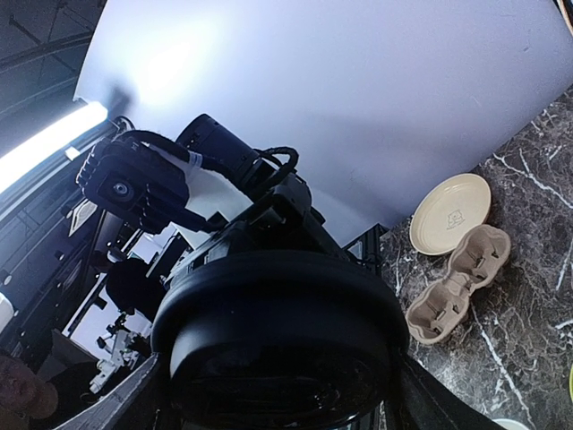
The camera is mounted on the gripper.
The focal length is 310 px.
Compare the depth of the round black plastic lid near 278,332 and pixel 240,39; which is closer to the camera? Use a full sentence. Looking at the round black plastic lid near 278,332 and pixel 240,39, what sits nearer the lens is the round black plastic lid near 278,332.
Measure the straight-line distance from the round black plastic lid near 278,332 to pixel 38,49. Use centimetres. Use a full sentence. distance from the round black plastic lid near 278,332 to pixel 38,49 is roughly 323.1 cm
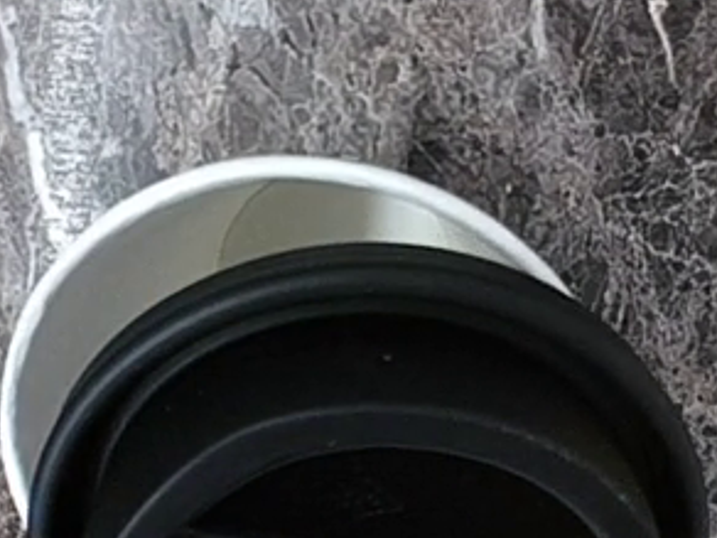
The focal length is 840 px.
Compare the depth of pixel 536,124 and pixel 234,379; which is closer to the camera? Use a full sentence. Looking at pixel 536,124 and pixel 234,379, what sits nearer the lens is pixel 234,379.
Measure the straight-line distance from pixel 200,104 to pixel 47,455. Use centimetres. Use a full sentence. distance from pixel 200,104 to pixel 47,455 is roughly 13.0 cm
